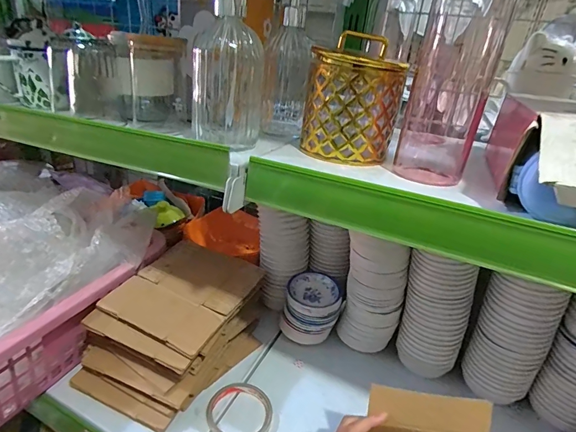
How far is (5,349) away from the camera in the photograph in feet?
1.285

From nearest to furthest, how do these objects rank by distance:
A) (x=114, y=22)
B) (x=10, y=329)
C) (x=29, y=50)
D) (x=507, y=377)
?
1. (x=10, y=329)
2. (x=29, y=50)
3. (x=507, y=377)
4. (x=114, y=22)

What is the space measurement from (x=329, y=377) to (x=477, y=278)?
26.3cm

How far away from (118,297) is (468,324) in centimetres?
51.4

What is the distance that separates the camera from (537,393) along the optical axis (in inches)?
21.93

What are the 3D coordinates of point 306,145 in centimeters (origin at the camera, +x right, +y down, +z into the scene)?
(1.9, -7.8, 41.3)

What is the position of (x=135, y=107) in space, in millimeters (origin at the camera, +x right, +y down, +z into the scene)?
(-189, -133, 447)

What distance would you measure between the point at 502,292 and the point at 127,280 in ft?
1.737

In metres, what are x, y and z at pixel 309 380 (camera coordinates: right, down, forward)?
(0.031, 0.254, 0.577)

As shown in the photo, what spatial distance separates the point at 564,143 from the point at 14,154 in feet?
4.276

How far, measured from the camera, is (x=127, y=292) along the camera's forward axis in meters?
0.514

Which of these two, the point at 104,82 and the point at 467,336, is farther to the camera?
the point at 467,336

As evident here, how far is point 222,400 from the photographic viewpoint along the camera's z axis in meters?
0.526

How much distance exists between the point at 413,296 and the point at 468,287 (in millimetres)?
76

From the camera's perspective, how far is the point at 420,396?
1.355 feet

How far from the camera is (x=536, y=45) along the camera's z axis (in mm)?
485

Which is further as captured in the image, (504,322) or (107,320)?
(504,322)

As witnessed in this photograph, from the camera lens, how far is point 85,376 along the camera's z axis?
0.503 m

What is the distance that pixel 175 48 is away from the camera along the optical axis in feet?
1.403

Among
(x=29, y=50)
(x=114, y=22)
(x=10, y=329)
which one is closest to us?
(x=10, y=329)

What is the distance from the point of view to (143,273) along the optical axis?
556 millimetres

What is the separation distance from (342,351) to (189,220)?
0.395 m
